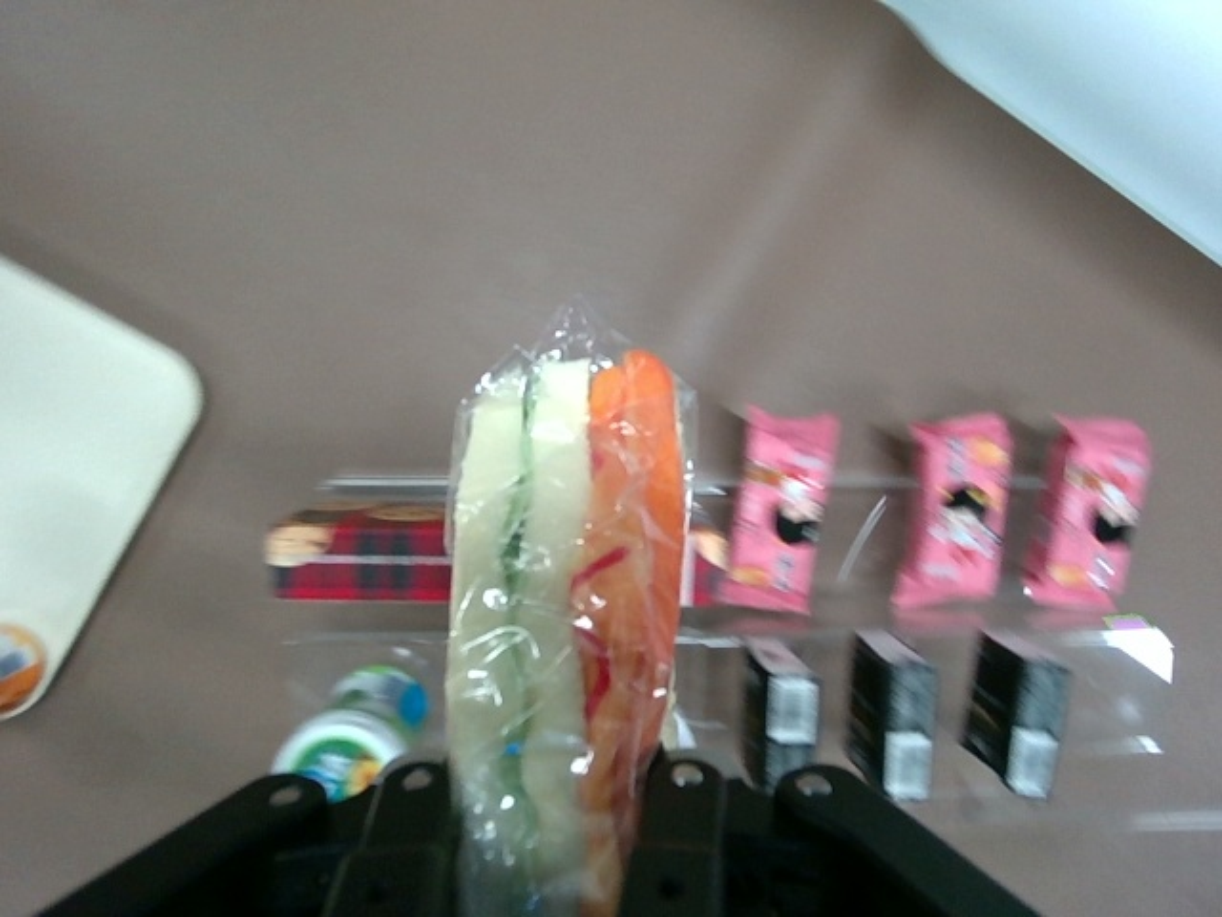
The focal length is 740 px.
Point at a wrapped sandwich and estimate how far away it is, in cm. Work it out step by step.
Location: (568, 610)
Edges: (449, 610), (678, 615)
Size in the image = √((678 − 449)² + (615 − 610)²) = 229 px
Real size ≈ 4.2 cm
Depth = focal length × real size / size in the image = 740 × 4.2 / 229 = 13.6 cm
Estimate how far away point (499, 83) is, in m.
0.478
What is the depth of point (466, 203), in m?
0.482
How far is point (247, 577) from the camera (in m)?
0.485
